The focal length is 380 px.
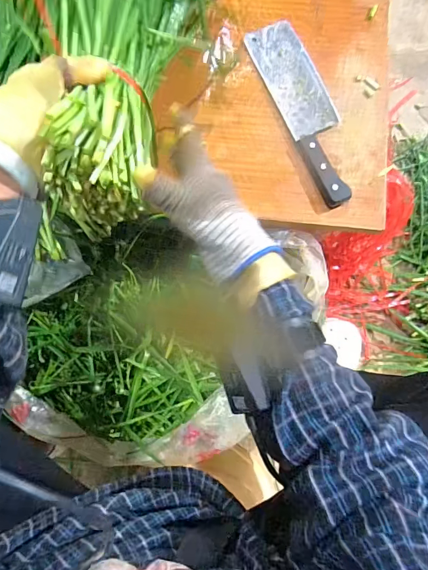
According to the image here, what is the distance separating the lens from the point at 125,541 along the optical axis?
33.3 cm

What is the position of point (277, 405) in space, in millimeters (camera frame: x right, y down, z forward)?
(48, 91, 288)

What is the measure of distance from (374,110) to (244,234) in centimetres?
32.9

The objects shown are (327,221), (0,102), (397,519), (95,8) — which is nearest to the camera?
(397,519)

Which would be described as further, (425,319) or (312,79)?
(425,319)

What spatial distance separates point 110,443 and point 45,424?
96 mm

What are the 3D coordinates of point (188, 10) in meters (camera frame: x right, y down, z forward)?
(-0.026, -0.275, 0.381)

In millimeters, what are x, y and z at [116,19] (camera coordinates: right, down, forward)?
(-84, -228, 327)

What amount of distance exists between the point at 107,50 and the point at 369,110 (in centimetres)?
36.0

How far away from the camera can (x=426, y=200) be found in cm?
77.9

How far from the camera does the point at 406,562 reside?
0.661 ft

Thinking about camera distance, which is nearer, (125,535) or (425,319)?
(125,535)

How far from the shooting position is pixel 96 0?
0.32m

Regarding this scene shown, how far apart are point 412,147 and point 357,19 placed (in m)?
0.38

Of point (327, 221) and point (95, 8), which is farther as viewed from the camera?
point (327, 221)

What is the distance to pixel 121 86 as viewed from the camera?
0.32 m

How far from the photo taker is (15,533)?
1.144ft

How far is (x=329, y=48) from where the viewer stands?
53.1cm

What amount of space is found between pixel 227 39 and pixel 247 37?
0.03m

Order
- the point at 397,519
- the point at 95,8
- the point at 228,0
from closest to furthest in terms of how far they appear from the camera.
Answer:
the point at 397,519 → the point at 95,8 → the point at 228,0

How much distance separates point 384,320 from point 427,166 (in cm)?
33.9

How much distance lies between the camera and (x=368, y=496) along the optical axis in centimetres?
24.8

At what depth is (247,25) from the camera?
0.54 meters
